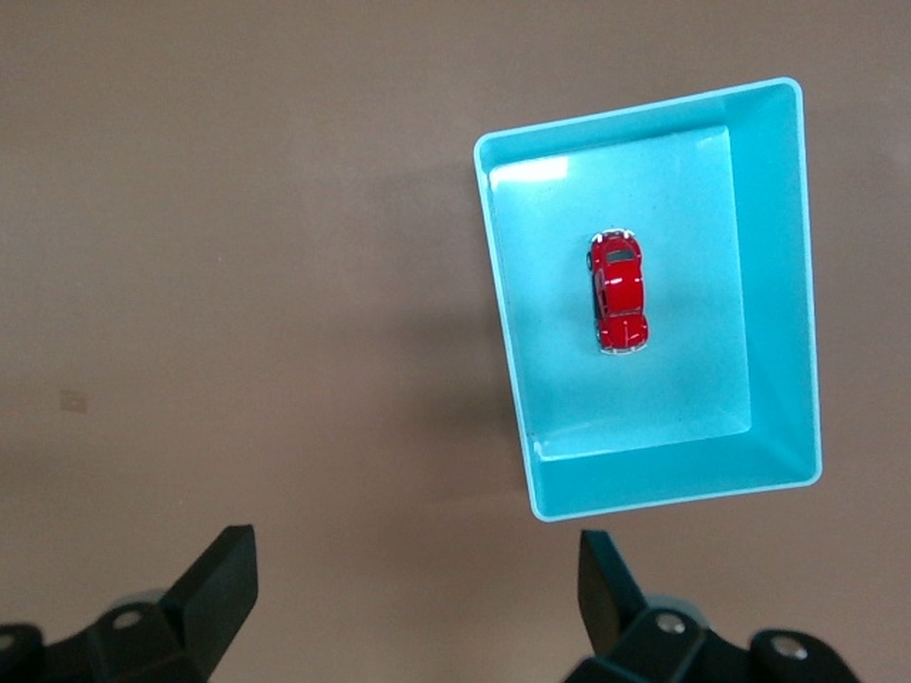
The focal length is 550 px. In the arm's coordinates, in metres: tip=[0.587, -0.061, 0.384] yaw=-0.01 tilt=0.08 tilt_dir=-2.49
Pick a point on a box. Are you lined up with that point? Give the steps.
Box: pixel (777, 285)
Where the gripper would land: (468, 340)
Error right in the picture ≈ 0.264 m
Error up in the picture ≈ 0.057 m
Picture right, in the arm's axes = (cos(yaw), sin(yaw)) = (cos(-0.01), sin(-0.01)) = (1.000, -0.010)
Picture up, in the arm's axes = (-sin(yaw), cos(yaw)) = (0.010, 1.000)
Move = error right × picture right + error up × picture up = 0.264 × (1.000, -0.010) + 0.057 × (0.010, 1.000) = (0.265, 0.054) m
Target = tip + move = (0.587, -0.061) + (0.265, 0.054) = (0.852, -0.007) m
Distance to move = √(0.265² + 0.054²) = 0.270 m
Lined up (within 0.02 m)? 0.270 ≥ 0.02, so no
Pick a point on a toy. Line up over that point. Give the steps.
Toy: pixel (619, 290)
Where the gripper would land: (468, 340)
Error right in the picture ≈ 0.137 m
Error up in the picture ≈ 0.051 m
Picture right, in the arm's axes = (cos(yaw), sin(yaw)) = (cos(-0.01), sin(-0.01)) = (1.000, -0.010)
Picture up, in the arm's axes = (-sin(yaw), cos(yaw)) = (0.010, 1.000)
Move = error right × picture right + error up × picture up = 0.137 × (1.000, -0.010) + 0.051 × (0.010, 1.000) = (0.138, 0.050) m
Target = tip + move = (0.587, -0.061) + (0.138, 0.050) = (0.725, -0.011) m
Distance to move = √(0.138² + 0.050²) = 0.147 m
Lined up already (within 0.02 m)? 0.147 ≥ 0.02, so no
